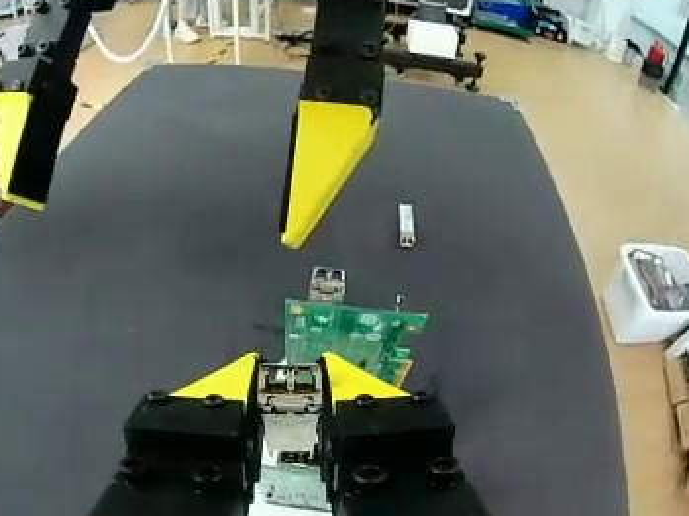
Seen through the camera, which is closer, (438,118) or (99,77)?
(438,118)

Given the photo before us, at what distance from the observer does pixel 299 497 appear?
19.3 cm

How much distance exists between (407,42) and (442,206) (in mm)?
2479

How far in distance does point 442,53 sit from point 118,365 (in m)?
2.58

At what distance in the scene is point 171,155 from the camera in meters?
0.48

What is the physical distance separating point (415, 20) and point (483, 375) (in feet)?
8.25

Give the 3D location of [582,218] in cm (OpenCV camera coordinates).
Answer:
(107.1, -14.4, 164.4)

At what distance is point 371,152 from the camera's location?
519mm

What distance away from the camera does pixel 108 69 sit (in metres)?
2.30

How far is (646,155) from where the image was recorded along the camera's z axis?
2095 mm

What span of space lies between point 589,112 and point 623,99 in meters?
0.72

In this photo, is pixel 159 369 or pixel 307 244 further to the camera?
pixel 307 244

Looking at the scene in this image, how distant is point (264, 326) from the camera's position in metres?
0.34

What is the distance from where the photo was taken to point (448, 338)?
0.35 meters

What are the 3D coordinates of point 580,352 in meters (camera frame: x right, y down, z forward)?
(0.225, 0.095, 0.345)

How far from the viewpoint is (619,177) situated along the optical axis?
1890mm

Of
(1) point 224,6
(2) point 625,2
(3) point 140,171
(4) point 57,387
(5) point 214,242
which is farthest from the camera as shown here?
(2) point 625,2

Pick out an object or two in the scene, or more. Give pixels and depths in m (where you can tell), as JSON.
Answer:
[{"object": "green board", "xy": [356, 328], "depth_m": 0.199}, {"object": "small grey optical module", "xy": [289, 383]}]
